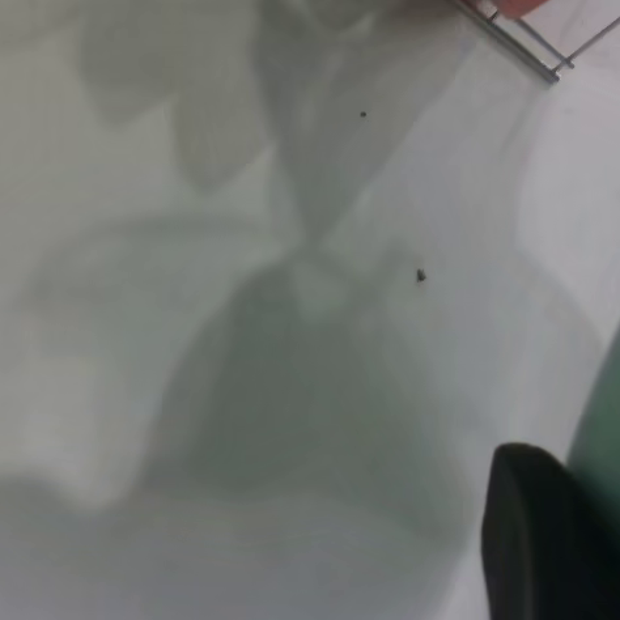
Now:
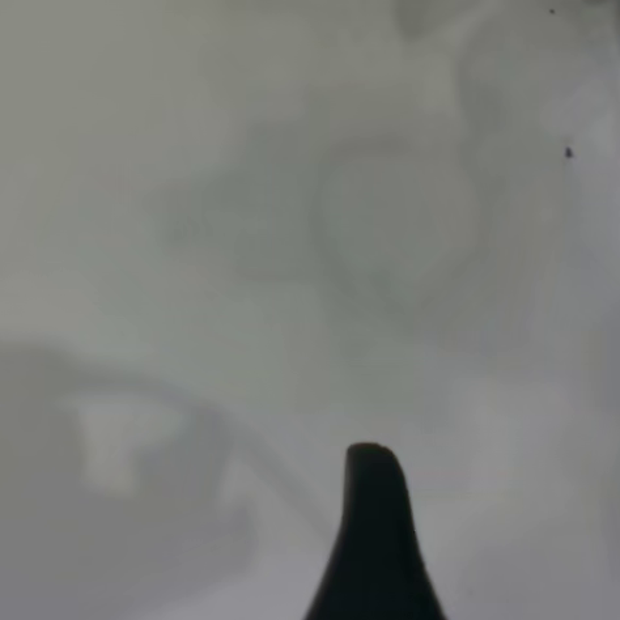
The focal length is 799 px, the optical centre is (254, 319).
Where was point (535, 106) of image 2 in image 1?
[368, 232]
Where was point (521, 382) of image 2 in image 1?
[430, 575]
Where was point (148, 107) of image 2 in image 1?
out of view
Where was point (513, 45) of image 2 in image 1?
[326, 167]
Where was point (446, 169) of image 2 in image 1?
[280, 335]
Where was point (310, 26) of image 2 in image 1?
[68, 203]
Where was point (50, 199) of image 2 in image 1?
out of view
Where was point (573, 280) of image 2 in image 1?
[460, 427]
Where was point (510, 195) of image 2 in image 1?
[363, 346]
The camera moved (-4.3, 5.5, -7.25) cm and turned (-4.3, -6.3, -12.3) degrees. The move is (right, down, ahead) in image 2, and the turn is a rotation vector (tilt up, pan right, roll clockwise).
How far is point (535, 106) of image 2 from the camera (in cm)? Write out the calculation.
In image 1: (368, 232)
Lens distortion: small
Corrected for the turn = (368, 232) rotated by (4.3, 6.3, 12.3) degrees = (484, 205)
Parallax in y = 205 - 106 = 99 px
Pixels from centre = 205 - 319 = -114 px
Depth = (focal length * move down - pixels from centre * move ahead) / parallax = (799 * 5.5 - (-114) * (-7.25)) / 99 = (4394.5 - 826.5) / 99 = 3568 / 99 = 36.0 cm
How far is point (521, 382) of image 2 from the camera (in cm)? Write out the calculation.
In image 1: (430, 575)
Lens distortion: small
Corrected for the turn = (430, 575) rotated by (4.3, 6.3, 12.3) degrees = (466, 557)
Parallax in y = 557 - 382 = 175 px
Pixels from centre = 557 - 319 = 238 px
Depth = (focal length * move down - pixels from centre * move ahead) / parallax = (799 * 5.5 - 238 * (-7.25)) / 175 = (4394.5 - (-1725.5)) / 175 = 6120 / 175 = 35.0 cm
